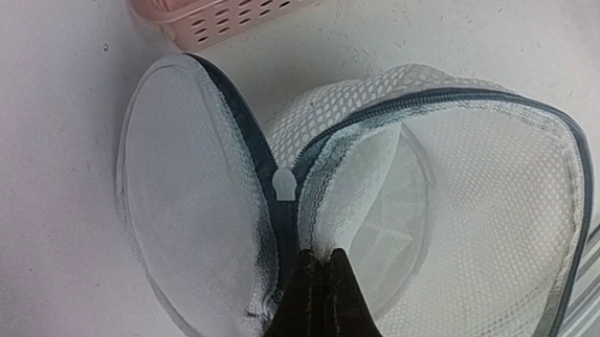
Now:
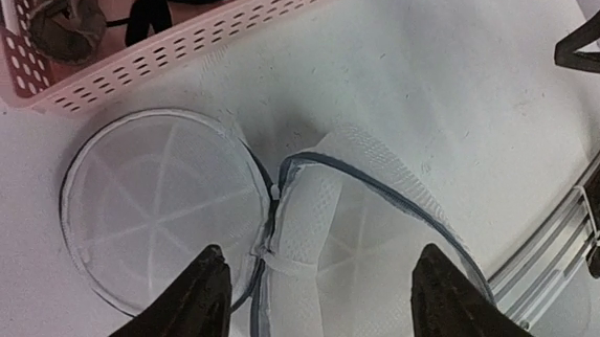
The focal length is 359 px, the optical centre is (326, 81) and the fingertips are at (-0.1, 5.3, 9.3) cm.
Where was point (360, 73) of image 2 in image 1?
[482, 24]
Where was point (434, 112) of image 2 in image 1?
[544, 68]
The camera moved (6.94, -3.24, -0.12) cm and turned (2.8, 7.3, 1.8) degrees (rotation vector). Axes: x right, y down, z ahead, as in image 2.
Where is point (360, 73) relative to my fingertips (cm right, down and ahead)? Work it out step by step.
Match in image 1: (482, 24)
Lens distortion: too large to triangulate
Depth by eye ≈ 31.7 cm
Right of the camera = (x − centre x) × depth ÷ focal length = (360 − 326) × 31.7 ÷ 359 = 3.0 cm
Down from the camera = (y − centre y) × depth ÷ focal length = (73 − 81) × 31.7 ÷ 359 = -0.7 cm
From the fingertips = (right, down, depth) − fingertips = (3.0, -0.7, 31.7) − (-0.1, 5.3, 9.3) = (3.1, -6.0, 22.4) cm
Would closing now pinch that exact spot? no
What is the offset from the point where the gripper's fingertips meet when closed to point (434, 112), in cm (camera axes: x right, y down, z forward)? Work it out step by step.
Match in image 1: (544, 68)
Lens distortion: too large to triangulate
Depth by eye ≈ 33.1 cm
Right of the camera ≈ 10.3 cm
Down from the camera ≈ 3.0 cm
From the fingertips = (right, down, depth) − fingertips = (10.3, 3.0, 33.1) − (-0.1, 5.3, 9.3) = (10.4, -2.3, 23.8) cm
Would closing now pinch that exact spot? no
